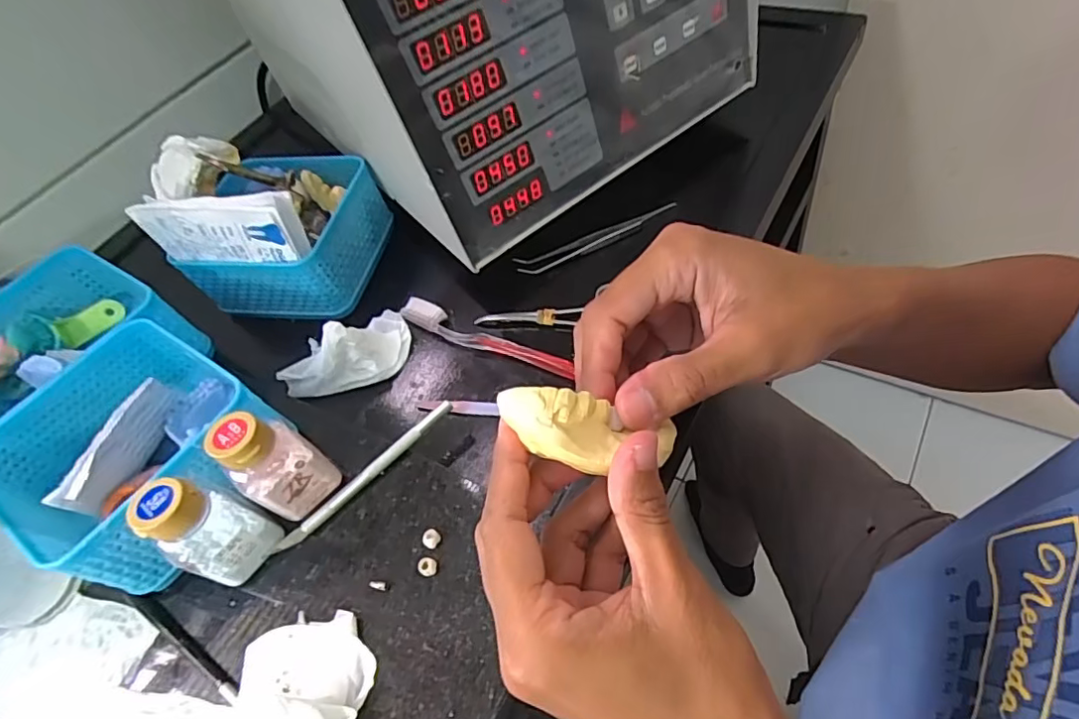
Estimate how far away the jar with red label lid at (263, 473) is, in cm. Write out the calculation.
Edge pixels: (223, 414), (317, 509)
Actual size across the line of sight ~ 7.8 cm
Apparent size = sqrt((317 - 223)**2 + (509 - 414)**2) = 134 px
Focal length ~ 550 px
Depth = focal length * actual size / apparent size = 550 * 7.8 / 134 = 32.0 cm
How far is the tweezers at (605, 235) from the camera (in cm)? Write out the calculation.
Edge pixels: (514, 267), (675, 209)
Actual size across the line of sight ~ 14.4 cm
Apparent size = sqrt((675 - 514)**2 + (267 - 209)**2) = 171 px
Depth = focal length * actual size / apparent size = 550 * 14.4 / 171 = 46.3 cm
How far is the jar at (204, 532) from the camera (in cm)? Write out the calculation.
Edge pixels: (137, 491), (263, 565)
Actual size across the line of sight ~ 8.2 cm
Apparent size = sqrt((263 - 137)**2 + (565 - 491)**2) = 146 px
Depth = focal length * actual size / apparent size = 550 * 8.2 / 146 = 30.9 cm
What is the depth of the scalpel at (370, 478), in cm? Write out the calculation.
Edge pixels: (279, 552), (452, 404)
Actual size across the line of sight ~ 14.5 cm
Apparent size = sqrt((452 - 279)**2 + (552 - 404)**2) = 228 px
Depth = focal length * actual size / apparent size = 550 * 14.5 / 228 = 35.0 cm
